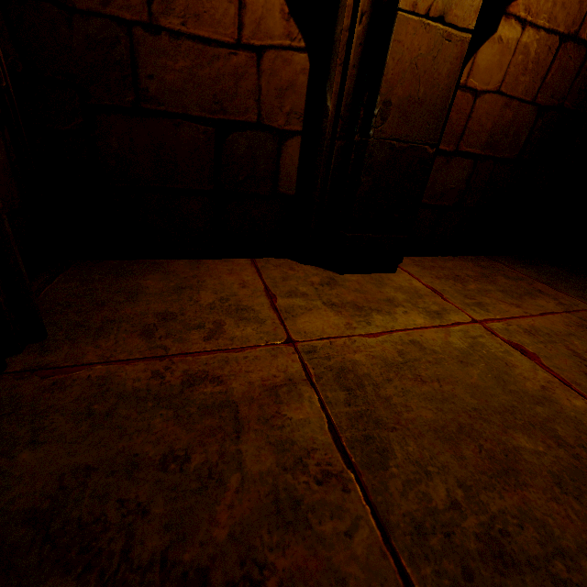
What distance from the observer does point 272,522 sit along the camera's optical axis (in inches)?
27.2

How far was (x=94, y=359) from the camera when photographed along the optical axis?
41.8 inches

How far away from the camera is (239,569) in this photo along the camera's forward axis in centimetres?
61

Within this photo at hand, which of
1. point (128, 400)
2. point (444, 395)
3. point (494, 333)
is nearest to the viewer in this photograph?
point (128, 400)

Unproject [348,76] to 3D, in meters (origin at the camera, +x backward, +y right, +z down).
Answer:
(-1.53, 0.29, -1.13)

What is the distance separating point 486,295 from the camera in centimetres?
196

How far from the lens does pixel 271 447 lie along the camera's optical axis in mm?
853

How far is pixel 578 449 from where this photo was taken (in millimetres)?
973

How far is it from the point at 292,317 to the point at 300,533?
889 millimetres

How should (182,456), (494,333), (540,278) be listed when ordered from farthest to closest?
(540,278)
(494,333)
(182,456)

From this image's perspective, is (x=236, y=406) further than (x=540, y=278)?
No

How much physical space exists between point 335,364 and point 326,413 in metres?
0.25

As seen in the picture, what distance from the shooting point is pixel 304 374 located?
3.68 ft

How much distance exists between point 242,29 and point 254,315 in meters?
1.39

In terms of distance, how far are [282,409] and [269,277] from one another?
98 centimetres

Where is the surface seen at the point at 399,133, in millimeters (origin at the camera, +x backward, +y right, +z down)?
(-1614, 583, -880)

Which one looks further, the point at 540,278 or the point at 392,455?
the point at 540,278

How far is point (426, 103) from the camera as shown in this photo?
5.17 feet

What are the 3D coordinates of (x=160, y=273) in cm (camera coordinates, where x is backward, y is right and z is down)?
(-169, -76, -11)

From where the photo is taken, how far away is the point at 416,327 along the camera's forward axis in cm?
151

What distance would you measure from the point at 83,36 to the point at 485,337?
233 centimetres

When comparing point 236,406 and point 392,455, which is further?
point 236,406

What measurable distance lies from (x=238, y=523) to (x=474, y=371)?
1092 millimetres
